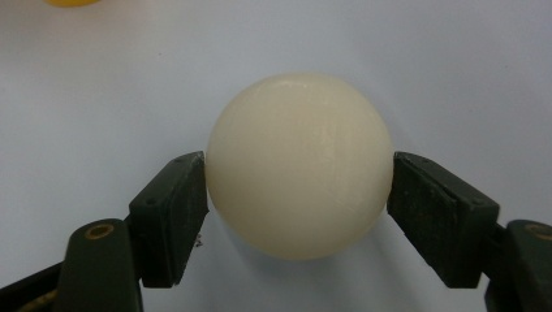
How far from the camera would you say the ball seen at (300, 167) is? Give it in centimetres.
around 7.8 centimetres

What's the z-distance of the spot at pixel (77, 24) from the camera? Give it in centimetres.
around 14.2 centimetres

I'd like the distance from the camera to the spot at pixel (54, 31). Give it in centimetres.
around 14.2 centimetres

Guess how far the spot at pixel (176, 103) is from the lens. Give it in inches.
around 5.2 inches

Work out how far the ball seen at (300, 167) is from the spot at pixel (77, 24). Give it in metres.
around 0.143 metres

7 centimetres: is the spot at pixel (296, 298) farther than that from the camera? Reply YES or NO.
YES

